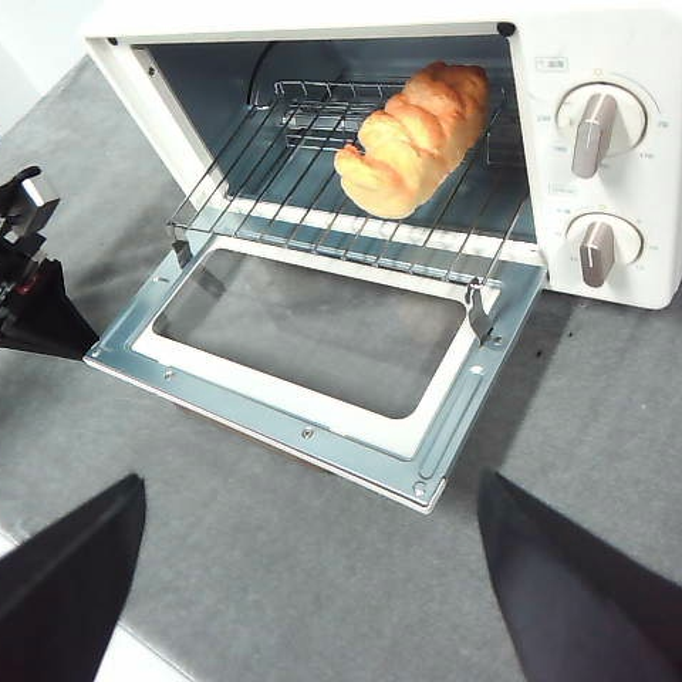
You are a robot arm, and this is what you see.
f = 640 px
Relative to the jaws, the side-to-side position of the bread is 61 mm to the right.
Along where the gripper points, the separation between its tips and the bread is 277 mm.
